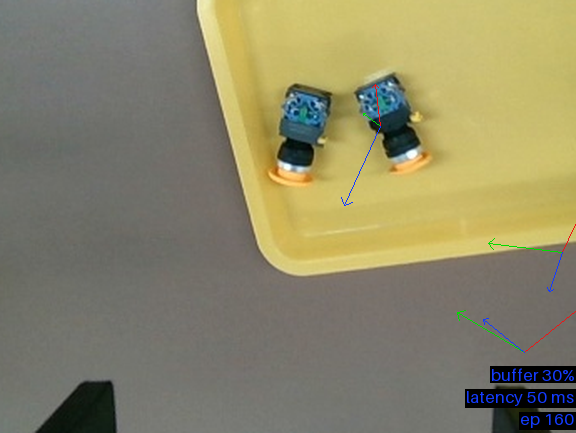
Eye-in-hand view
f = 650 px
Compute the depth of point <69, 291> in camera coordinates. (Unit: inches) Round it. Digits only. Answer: 26
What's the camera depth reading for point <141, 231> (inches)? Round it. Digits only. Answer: 24
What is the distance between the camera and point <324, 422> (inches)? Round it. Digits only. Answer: 26
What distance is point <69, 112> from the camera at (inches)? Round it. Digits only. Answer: 23
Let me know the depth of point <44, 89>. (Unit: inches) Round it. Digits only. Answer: 23
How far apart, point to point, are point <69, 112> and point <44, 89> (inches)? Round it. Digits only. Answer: 1
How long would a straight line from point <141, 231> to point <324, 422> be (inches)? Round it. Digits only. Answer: 10
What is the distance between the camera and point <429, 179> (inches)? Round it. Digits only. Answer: 21
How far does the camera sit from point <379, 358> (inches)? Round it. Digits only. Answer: 24
